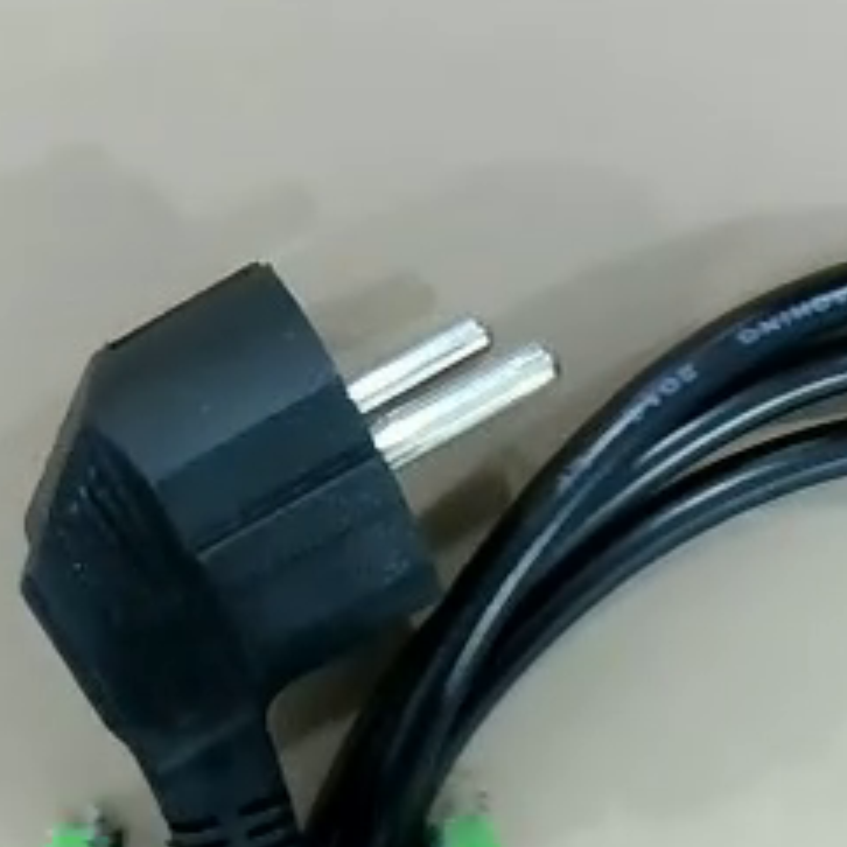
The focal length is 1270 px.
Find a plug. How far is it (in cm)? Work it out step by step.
Position in the image: (225, 537)
Opposite edges: (39, 488), (370, 640)
Size in the image = √((370 − 39)² + (640 − 488)²) = 364 px
Actual size ≈ 3.3 cm
Depth = focal length × actual size ÷ size in the image = 1270 × 3.3 ÷ 364 = 11.5 cm
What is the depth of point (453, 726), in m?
0.139
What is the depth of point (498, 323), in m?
0.135
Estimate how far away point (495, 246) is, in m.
0.133
